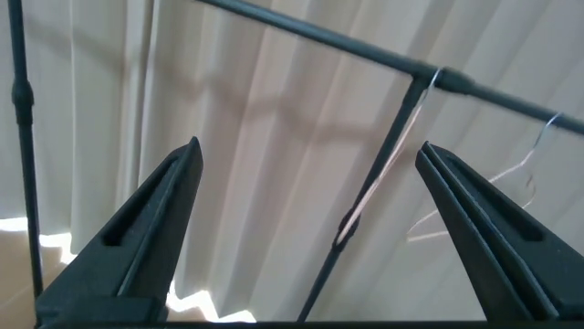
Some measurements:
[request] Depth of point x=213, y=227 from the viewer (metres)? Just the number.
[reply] 1.015
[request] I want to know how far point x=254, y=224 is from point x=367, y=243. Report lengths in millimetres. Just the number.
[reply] 367
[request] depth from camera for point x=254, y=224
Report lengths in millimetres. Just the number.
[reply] 973
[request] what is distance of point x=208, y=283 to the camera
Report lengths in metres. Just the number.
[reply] 1.146
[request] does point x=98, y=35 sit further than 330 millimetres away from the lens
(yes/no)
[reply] Yes
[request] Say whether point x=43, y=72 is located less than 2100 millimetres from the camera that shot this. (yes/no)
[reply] Yes
